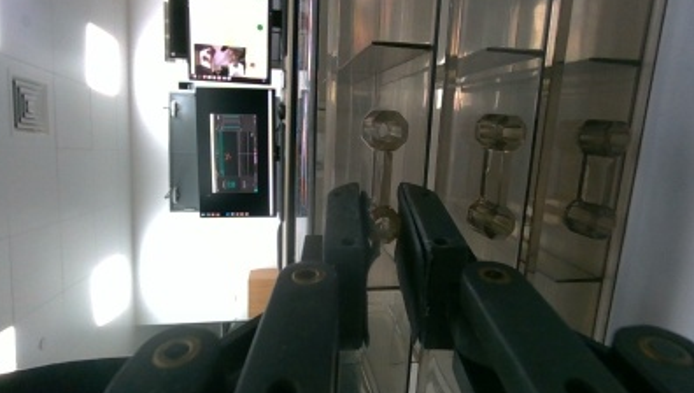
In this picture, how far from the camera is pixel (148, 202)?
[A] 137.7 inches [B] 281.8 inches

A

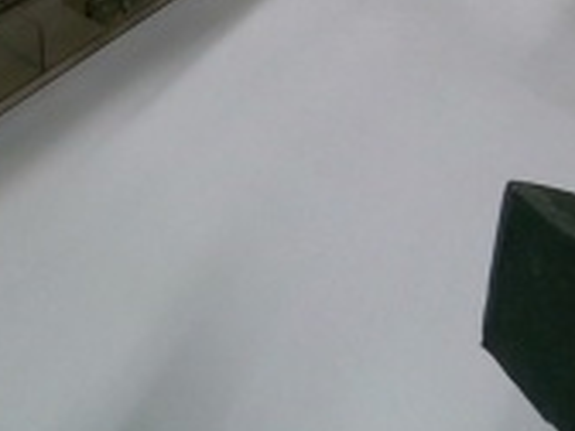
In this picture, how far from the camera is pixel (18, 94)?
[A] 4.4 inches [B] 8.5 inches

B

